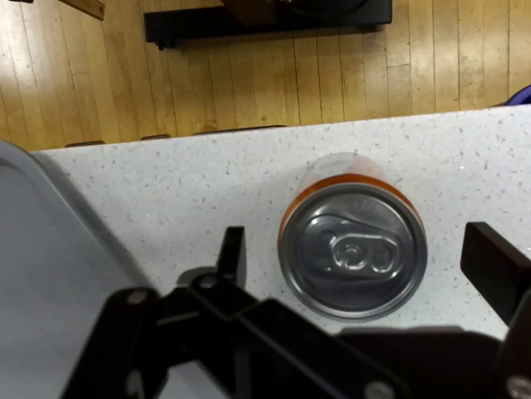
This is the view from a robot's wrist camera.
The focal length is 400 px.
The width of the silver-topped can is 5.4 cm.
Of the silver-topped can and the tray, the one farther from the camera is the tray.
